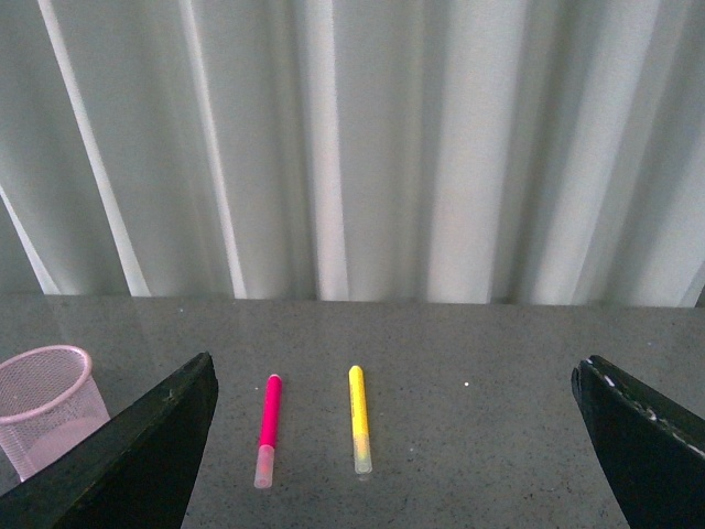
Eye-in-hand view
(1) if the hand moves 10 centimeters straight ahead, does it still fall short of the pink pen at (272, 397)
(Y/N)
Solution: Y
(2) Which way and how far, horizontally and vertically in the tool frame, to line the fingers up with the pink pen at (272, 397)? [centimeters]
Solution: left: 9.5 centimeters, down: 28.4 centimeters
